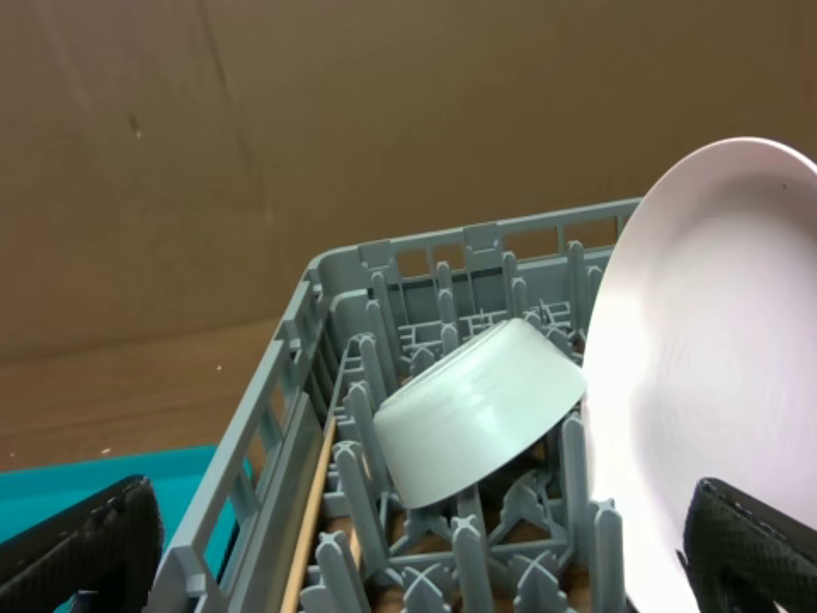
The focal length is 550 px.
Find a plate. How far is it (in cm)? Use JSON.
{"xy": [756, 348], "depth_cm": 21.0}
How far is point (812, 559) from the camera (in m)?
0.066
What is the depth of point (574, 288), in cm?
47.6
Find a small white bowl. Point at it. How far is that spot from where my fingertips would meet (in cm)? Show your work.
Where the fingertips would meet: at (419, 507), depth ≈ 9.5 cm
Small white bowl: at (472, 411), depth ≈ 23.8 cm
Forward = object depth − fingertip depth = 23.8 − 9.5 = 14.3 cm
Right of the fingertips ≈ 2.2 cm
Down from the fingertips ≈ 1.1 cm
Straight-line distance = √(forward² + right² + down²) = √(14.3² + 2.2² + 1.1²) = 14.5 cm
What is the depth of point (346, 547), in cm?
20.8
